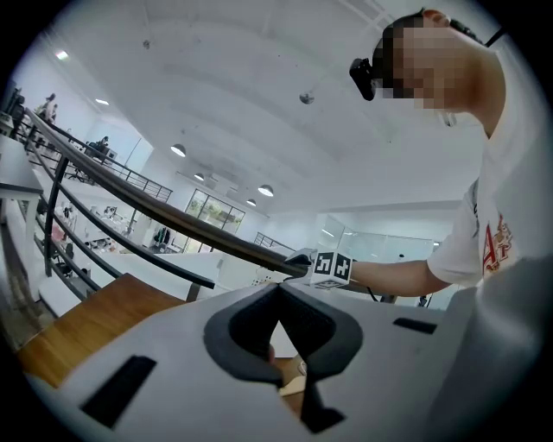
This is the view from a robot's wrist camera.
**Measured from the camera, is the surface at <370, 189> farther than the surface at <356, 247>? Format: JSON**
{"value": false}

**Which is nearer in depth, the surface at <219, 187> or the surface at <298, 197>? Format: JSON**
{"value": "surface at <298, 197>"}

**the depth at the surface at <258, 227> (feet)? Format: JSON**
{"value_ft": 22}

